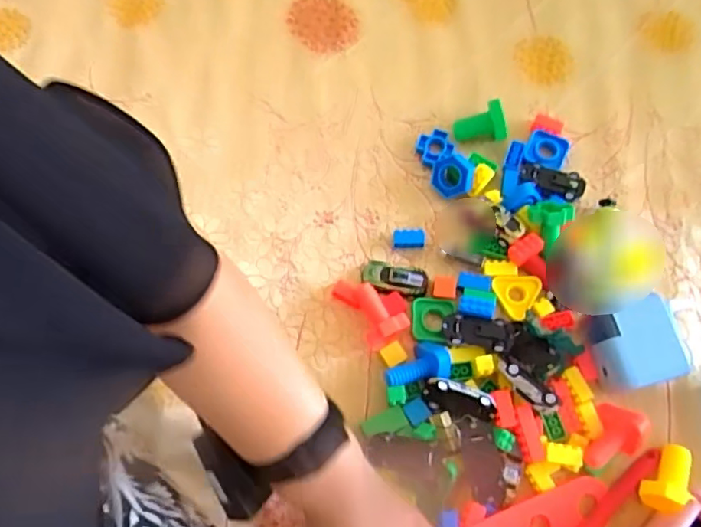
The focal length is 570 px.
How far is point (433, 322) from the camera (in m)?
0.552
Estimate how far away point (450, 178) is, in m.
0.593
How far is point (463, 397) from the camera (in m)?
0.495
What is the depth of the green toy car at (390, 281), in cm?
57.2
